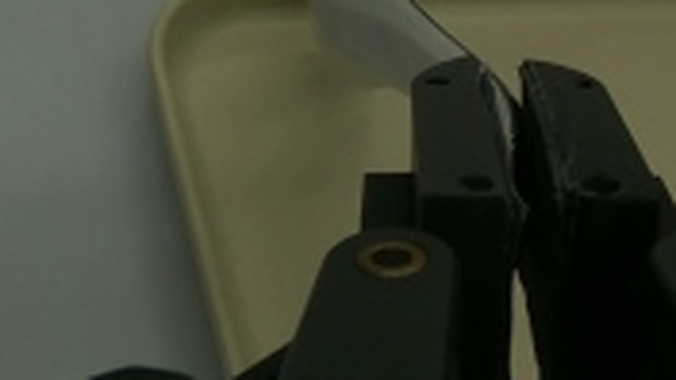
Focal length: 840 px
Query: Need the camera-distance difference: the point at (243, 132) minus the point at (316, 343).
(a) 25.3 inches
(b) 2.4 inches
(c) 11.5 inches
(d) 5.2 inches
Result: d
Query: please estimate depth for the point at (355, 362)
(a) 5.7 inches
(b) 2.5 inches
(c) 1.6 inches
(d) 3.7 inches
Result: b
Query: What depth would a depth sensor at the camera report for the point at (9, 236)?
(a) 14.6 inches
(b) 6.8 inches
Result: b
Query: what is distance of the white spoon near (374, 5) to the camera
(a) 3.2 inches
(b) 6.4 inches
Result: b
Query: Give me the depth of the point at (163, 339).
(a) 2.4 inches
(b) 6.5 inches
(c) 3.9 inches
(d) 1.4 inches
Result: b
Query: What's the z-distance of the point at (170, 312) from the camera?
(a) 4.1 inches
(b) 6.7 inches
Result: b
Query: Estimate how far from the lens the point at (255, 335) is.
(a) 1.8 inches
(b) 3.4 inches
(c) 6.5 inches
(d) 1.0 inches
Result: c
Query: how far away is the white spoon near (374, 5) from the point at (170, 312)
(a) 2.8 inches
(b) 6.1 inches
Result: a
